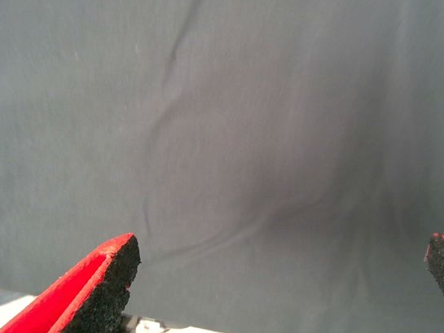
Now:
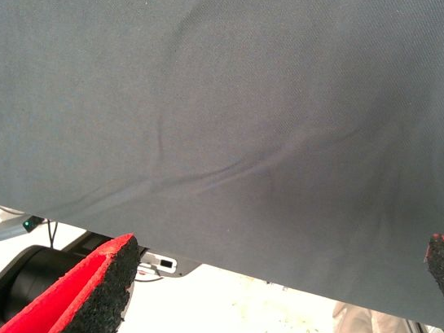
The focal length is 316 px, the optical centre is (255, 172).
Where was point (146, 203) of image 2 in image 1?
[138, 276]
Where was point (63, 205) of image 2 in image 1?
hidden
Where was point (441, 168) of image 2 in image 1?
[405, 223]
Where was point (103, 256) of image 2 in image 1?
on the gripper
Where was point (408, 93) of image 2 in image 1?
[363, 162]
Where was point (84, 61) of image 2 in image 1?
[74, 158]
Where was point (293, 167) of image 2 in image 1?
[270, 234]
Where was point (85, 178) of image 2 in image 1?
[81, 259]
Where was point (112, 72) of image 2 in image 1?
[99, 165]
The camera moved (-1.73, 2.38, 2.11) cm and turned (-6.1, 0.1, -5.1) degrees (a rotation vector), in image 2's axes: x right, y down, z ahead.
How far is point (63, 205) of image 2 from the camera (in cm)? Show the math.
In image 1: hidden, so can't triangulate
Depth by eye ≈ 22.8 cm
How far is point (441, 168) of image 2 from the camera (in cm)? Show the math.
In image 1: (405, 223)
Lens distortion: small
Without the rotation = (405, 223) rotated by (6.1, -0.1, 5.1) degrees = (399, 202)
Shift in x = 399 - 441 = -42 px
Pixels from centre = 399 - 255 = 144 px
Depth = (focal length × move right - pixels from centre × move ahead) / shift = (316 × (-1.73) - 144 × 2.11) / (-42) = (-546.68 - 303.84) / (-42) = -850.52 / (-42) = 20.3 cm
